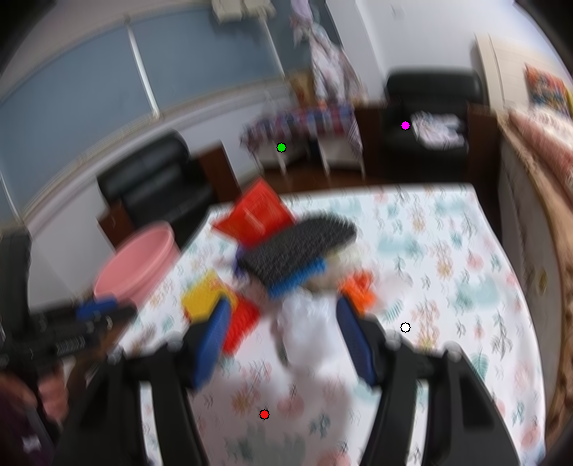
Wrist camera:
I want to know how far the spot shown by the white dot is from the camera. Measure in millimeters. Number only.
165

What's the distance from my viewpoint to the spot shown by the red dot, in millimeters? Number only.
138

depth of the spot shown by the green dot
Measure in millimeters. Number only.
2002

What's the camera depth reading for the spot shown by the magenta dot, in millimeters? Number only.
1158

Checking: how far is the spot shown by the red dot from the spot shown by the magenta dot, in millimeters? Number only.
1601

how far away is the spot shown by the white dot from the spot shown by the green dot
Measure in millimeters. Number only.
2098

